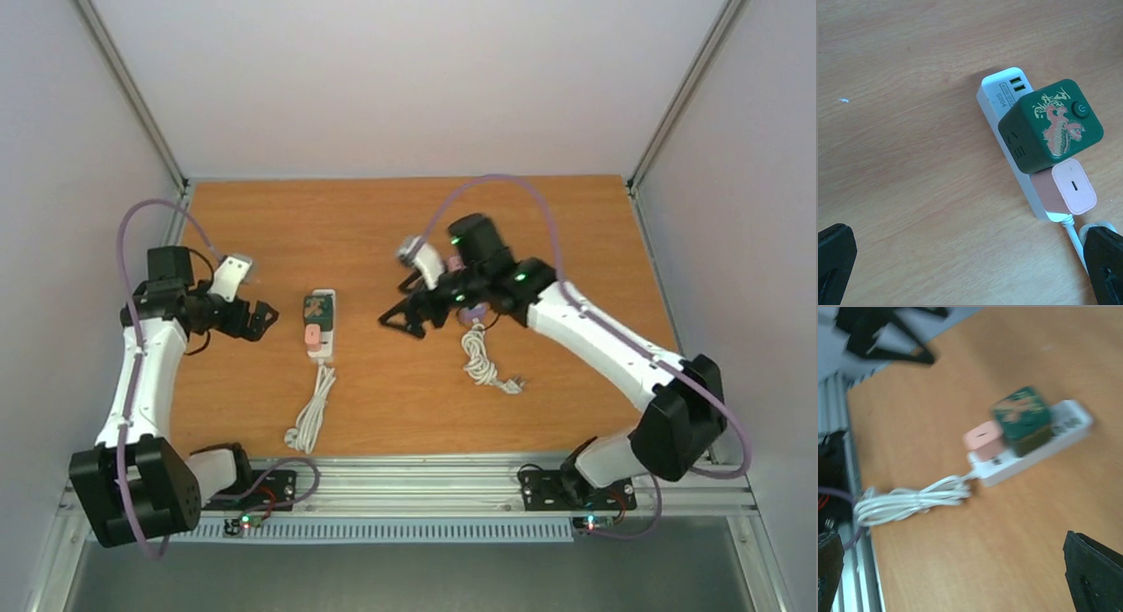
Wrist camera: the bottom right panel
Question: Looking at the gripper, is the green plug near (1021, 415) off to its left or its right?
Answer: Right.

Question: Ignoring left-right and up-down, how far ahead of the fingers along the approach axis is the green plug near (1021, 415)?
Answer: Roughly 0.195 metres.

